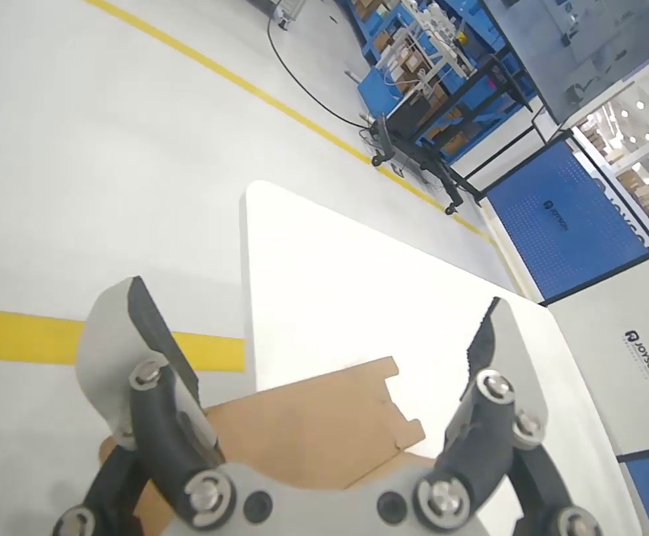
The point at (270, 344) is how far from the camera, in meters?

Around 0.233 m

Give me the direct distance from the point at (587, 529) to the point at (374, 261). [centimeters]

Around 34.2 cm

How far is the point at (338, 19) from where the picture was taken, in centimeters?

Around 399.0 cm

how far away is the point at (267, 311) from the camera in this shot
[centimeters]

Around 24.6 cm

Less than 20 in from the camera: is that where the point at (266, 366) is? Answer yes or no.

Yes

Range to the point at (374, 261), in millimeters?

Around 394 mm

